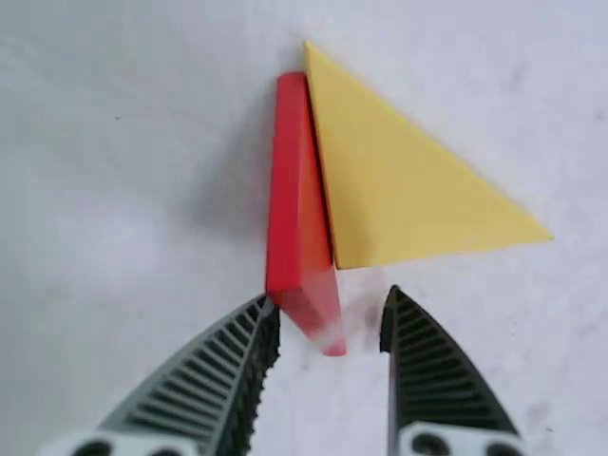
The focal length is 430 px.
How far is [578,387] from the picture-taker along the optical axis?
5.98 inches

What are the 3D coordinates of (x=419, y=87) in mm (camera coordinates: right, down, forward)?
(35, -38, 122)

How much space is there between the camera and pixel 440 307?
0.142 metres

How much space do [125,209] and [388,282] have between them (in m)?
0.086

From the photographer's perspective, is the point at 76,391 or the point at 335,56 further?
the point at 76,391

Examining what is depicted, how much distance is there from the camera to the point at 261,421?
0.521 feet

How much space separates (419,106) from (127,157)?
0.282 ft

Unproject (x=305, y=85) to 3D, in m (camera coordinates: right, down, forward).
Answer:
(0.003, -0.038, 0.120)

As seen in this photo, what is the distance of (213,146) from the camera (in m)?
0.126

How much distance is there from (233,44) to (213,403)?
0.090 metres

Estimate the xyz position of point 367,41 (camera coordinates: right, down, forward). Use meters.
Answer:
(0.020, -0.050, 0.119)

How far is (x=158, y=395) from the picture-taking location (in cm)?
8.8

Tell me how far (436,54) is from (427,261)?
6.1 cm

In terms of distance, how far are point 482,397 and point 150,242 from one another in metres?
0.100

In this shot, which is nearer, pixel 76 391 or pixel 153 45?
pixel 153 45

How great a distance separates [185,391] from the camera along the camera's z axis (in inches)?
3.51

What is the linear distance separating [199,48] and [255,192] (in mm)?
42

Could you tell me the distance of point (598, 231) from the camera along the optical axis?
0.431ft

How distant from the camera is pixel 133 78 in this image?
0.121 metres

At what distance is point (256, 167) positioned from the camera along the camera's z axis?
0.420 ft
